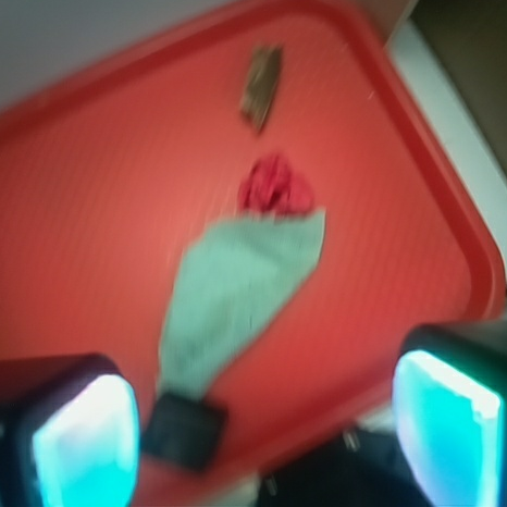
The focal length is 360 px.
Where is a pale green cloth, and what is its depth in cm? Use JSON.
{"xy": [249, 262], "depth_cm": 25.4}
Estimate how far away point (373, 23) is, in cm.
26.3
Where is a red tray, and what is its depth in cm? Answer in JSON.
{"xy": [75, 197], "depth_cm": 25.5}
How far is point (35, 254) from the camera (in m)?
0.250
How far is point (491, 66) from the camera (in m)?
0.241
